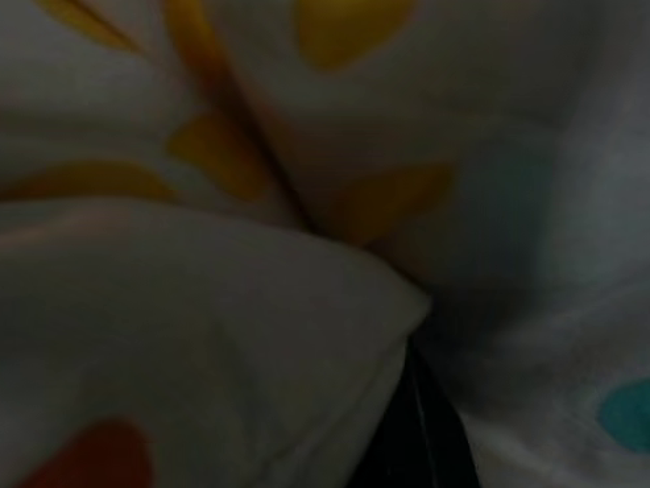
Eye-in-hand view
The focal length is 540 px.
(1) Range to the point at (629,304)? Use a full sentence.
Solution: From the lens, the point at (629,304) is about 7 cm away.
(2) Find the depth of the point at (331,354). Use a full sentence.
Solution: The depth of the point at (331,354) is 7 cm.
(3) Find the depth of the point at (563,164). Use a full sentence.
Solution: Looking through the camera, the point at (563,164) is about 7 cm away.
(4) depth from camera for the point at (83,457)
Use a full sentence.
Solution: Seen from the camera, the point at (83,457) lies at a depth of 6 cm.
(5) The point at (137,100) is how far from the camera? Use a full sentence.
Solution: The point at (137,100) sits 7 cm from the camera.
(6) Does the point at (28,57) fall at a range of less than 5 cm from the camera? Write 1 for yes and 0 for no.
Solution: 0
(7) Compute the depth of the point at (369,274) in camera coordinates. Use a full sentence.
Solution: The estimated depth of the point at (369,274) from the camera is 7 cm.
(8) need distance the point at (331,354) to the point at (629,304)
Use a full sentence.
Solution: The vector from the point at (331,354) to the point at (629,304) has a length of 4 cm.
